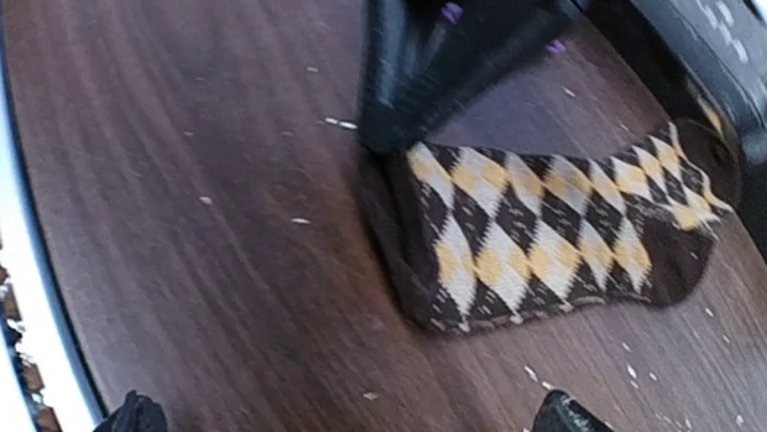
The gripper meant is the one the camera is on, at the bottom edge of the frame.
Would you say the brown sock seen at <495, 237> is less than 30 centimetres from the gripper's fingertips? Yes or no? Yes.
